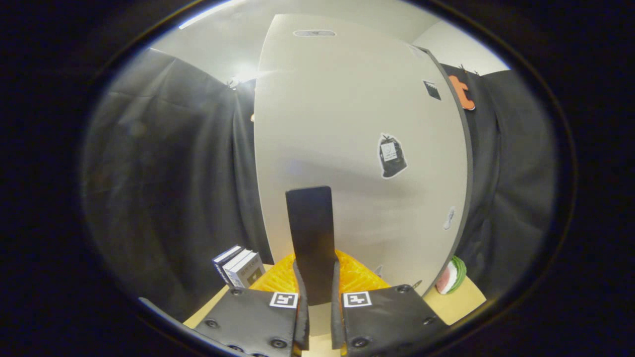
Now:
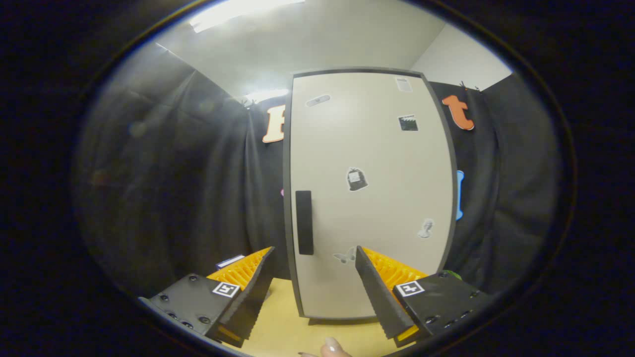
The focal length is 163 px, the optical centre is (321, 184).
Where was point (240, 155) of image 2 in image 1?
[228, 136]
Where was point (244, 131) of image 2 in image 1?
[231, 111]
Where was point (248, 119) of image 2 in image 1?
[235, 99]
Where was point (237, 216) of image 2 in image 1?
[230, 202]
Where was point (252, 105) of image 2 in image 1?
[238, 85]
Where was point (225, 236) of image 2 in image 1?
[219, 225]
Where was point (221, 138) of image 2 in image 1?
[206, 120]
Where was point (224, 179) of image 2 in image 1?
[213, 164]
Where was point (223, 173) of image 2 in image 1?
[210, 157]
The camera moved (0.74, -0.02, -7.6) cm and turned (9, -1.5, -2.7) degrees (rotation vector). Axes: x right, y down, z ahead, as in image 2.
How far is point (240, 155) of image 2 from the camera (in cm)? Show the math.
In image 1: (228, 136)
Lens distortion: too large to triangulate
Estimated depth ≈ 92.5 cm
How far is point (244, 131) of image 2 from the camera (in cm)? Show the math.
In image 1: (231, 111)
Lens distortion: too large to triangulate
Estimated depth ≈ 96.0 cm
